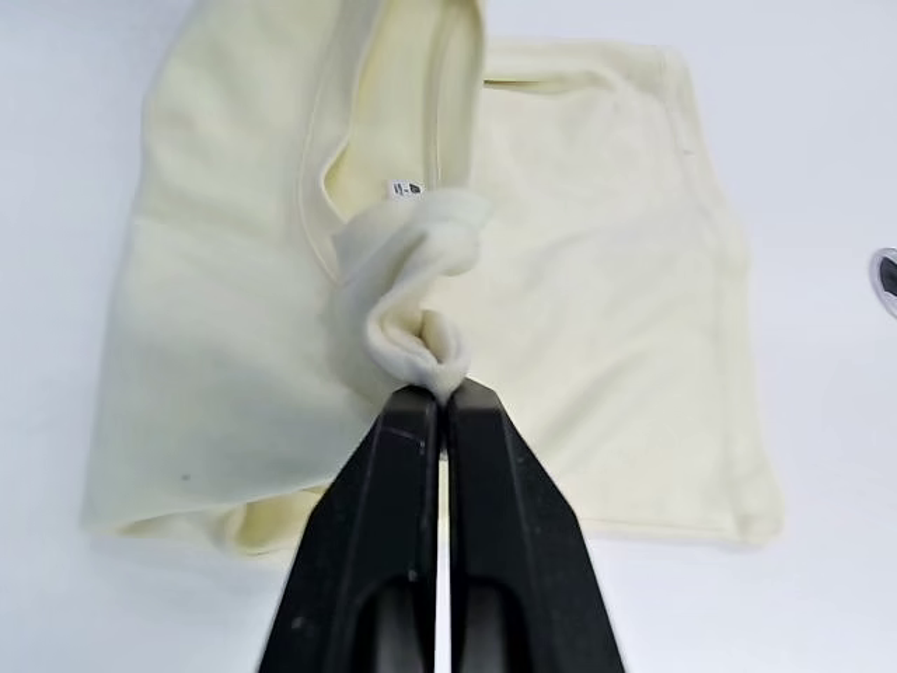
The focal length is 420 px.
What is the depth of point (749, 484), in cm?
20.5
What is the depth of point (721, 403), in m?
0.22
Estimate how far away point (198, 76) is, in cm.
19.0
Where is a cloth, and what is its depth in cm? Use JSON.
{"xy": [285, 293], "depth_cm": 16.8}
